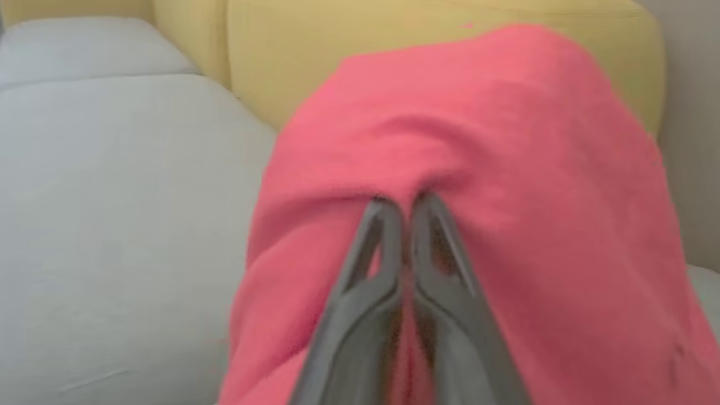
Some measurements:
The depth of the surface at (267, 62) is 118.5 cm.
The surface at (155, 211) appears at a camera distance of 70.4 cm.
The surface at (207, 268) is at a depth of 60.8 cm.
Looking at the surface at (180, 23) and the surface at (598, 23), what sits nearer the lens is the surface at (598, 23).
